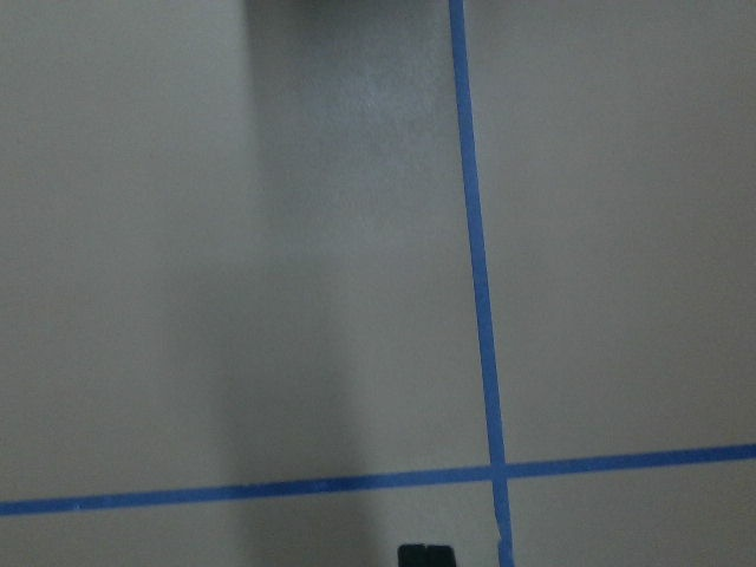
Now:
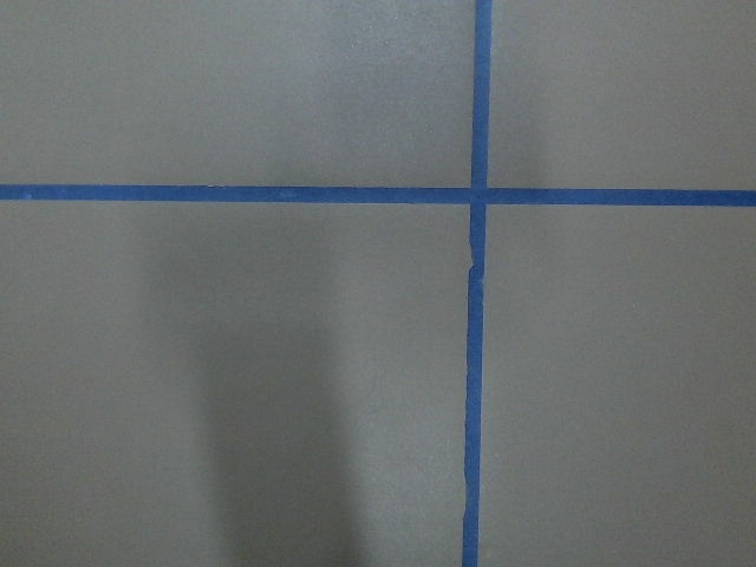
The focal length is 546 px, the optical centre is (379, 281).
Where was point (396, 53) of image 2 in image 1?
[408, 347]
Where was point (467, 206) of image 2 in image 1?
[489, 482]
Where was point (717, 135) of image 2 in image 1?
[712, 396]
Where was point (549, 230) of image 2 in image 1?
[570, 500]
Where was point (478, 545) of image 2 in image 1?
out of view
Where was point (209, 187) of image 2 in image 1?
[246, 485]
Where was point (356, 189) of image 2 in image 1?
[383, 476]
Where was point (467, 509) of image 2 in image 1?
out of view
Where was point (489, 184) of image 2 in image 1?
[508, 460]
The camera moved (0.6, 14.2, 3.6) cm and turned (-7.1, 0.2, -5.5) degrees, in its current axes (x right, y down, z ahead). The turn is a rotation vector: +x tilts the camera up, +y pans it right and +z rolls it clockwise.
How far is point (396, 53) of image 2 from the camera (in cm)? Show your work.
Match in image 1: (408, 347)
Lens distortion: small
With the camera's turn undone = (408, 347) rotated by (7.1, -0.2, 5.5) degrees = (403, 281)
Shift in y = 281 - 53 = 228 px
Pixels from centre = 281 - 281 = 0 px
Depth = (focal length * move down - pixels from centre * move ahead) / shift = (546 * 14.2 - 0 * 3.6) / 228 = (7753.2 - 0) / 228 = 7753.2 / 228 = 34.0 cm
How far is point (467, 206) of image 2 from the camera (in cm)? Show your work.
Match in image 1: (489, 482)
Lens distortion: small
With the camera's turn undone = (489, 482) rotated by (7.1, -0.2, 5.5) degrees = (467, 417)
Shift in y = 417 - 206 = 211 px
Pixels from centre = 417 - 281 = 136 px
Depth = (focal length * move down - pixels from centre * move ahead) / shift = (546 * 14.2 - 136 * 3.6) / 211 = (7753.2 - 489.6) / 211 = 7263.6 / 211 = 34.4 cm
